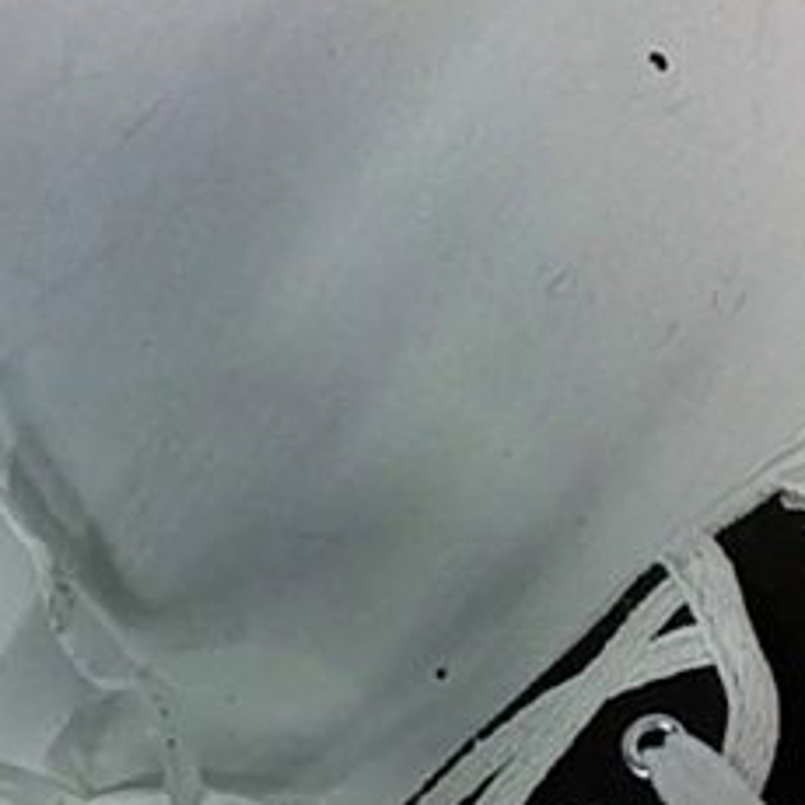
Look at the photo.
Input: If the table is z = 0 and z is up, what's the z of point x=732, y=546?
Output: 4.0 cm
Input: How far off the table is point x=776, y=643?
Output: 4.2 cm
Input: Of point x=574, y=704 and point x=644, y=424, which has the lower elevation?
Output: Point x=644, y=424
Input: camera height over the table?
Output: 20.2 cm
